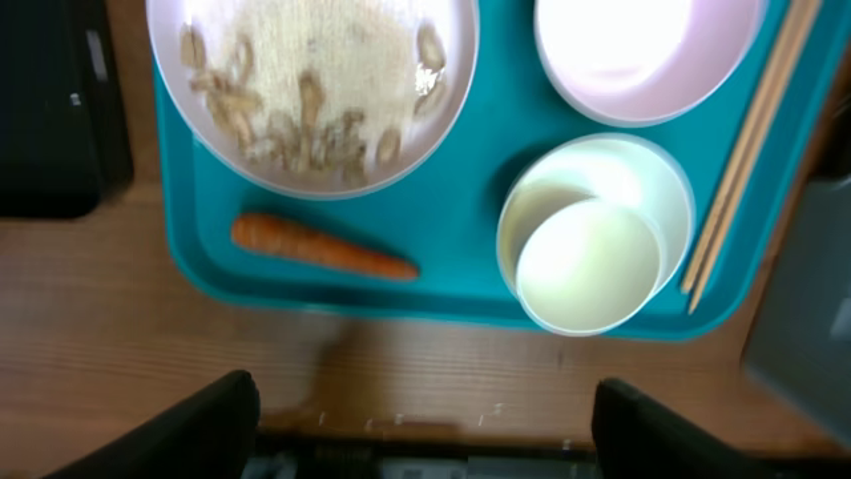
Assuming the bowl near [640, 57] stays put, should the carrot be carried down or up in the picture to reach it?
Answer: up
Horizontal centring check: should the bowl near [640, 57] move left or right, with the camera held still?
Answer: left
Moving the carrot horizontally to reach the bowl near [640, 57]: right or left?
Answer: right
